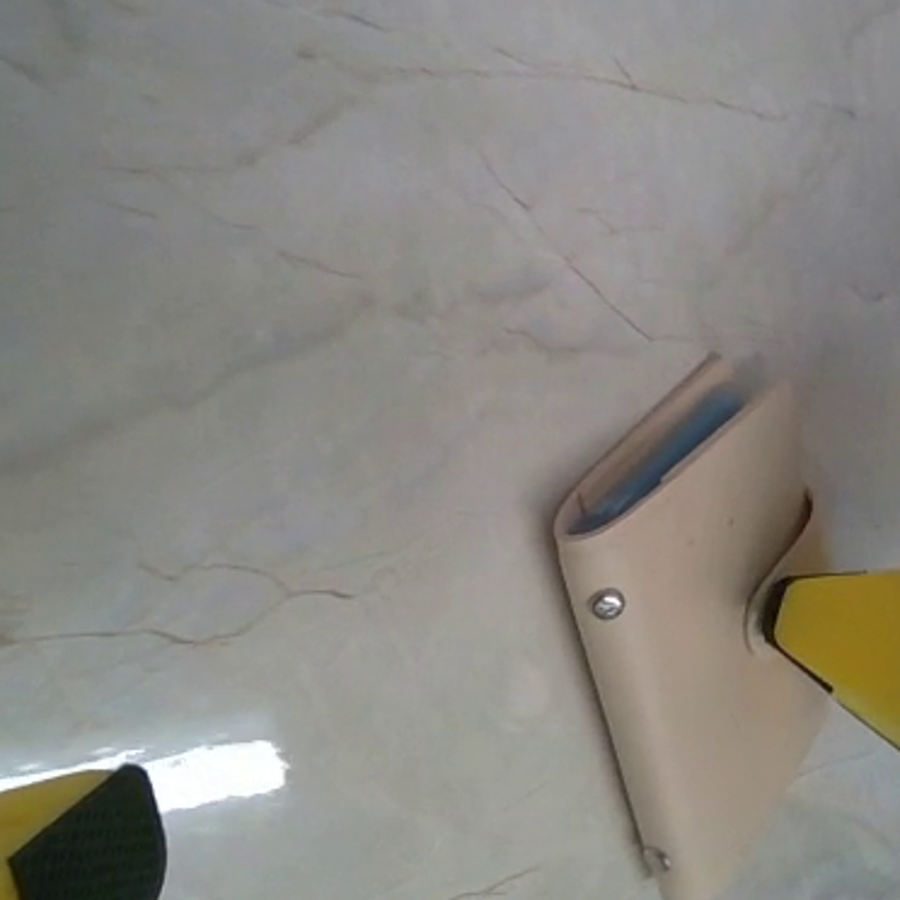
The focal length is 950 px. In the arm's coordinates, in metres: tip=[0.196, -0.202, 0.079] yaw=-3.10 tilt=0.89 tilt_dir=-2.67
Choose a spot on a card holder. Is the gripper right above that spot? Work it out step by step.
Card holder: pixel (700, 654)
Going straight down, the gripper lands at: (196, 676)
Gap right in the picture ≈ 0.106 m
Gap up in the picture ≈ -0.020 m (measured in the arm's xy plane; from this camera angle, the point appears above the landing spot)
Picture right, in the arm's axes = (cos(yaw), sin(yaw)) = (cos(-3.10), sin(-3.10)) = (-0.999, -0.042)
Picture up, in the arm's axes = (-sin(yaw), cos(yaw)) = (0.042, -0.999)
Move = gap right × picture right + gap up × picture up = 0.106 × (-0.999, -0.042) + (-0.020) × (0.042, -0.999) = (-0.107, 0.016) m
Target = tip + move = (0.196, -0.202) + (-0.107, 0.016) = (0.089, -0.186) m
Length of the move = √((-0.107)² + 0.016²) = 0.108 m
Lined up (within 0.02 m)? 0.108 ≥ 0.02, so no
